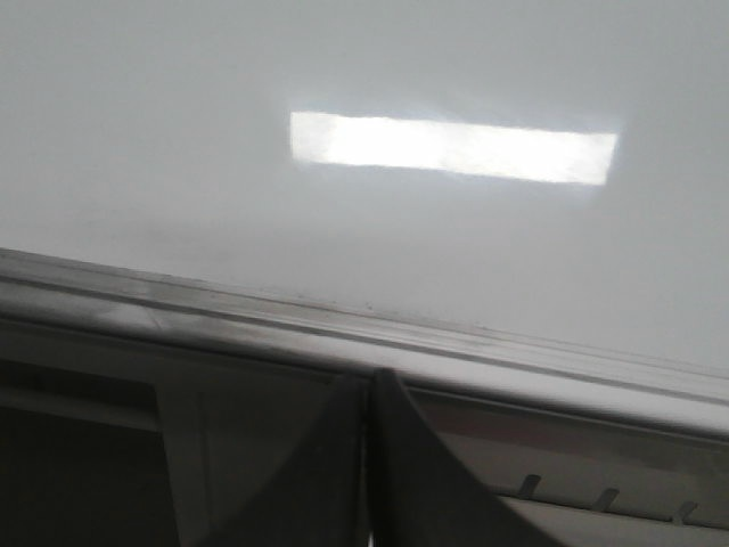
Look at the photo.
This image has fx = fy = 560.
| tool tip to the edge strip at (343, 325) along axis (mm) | 63 |
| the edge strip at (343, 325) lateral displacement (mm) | 8 left |
